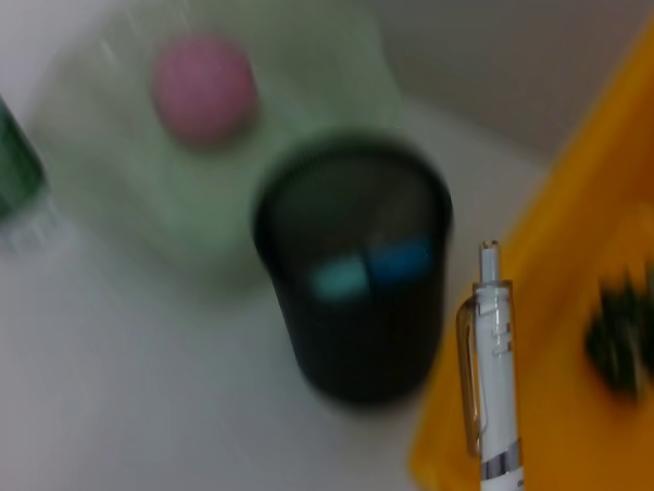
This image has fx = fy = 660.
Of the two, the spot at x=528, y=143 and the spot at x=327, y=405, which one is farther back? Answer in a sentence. Between the spot at x=528, y=143 and the spot at x=327, y=405, the more distant from the lens is the spot at x=528, y=143.
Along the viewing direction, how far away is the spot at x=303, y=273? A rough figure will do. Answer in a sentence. From where the picture was taken, the spot at x=303, y=273 is about 11 inches away.
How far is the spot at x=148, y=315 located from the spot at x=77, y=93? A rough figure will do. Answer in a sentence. From the spot at x=148, y=315 to the spot at x=77, y=93 it is 6 inches.
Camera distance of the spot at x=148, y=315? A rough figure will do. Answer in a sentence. The spot at x=148, y=315 has a depth from the camera of 15 inches.
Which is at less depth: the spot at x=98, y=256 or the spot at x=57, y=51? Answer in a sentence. Between the spot at x=57, y=51 and the spot at x=98, y=256, the nearer to the camera turns out to be the spot at x=98, y=256.
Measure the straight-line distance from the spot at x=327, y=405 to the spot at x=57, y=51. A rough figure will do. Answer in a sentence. The distance separating the spot at x=327, y=405 and the spot at x=57, y=51 is roughly 15 inches.
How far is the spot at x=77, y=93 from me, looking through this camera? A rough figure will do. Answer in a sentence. Measured from the camera, the spot at x=77, y=93 is 17 inches away.
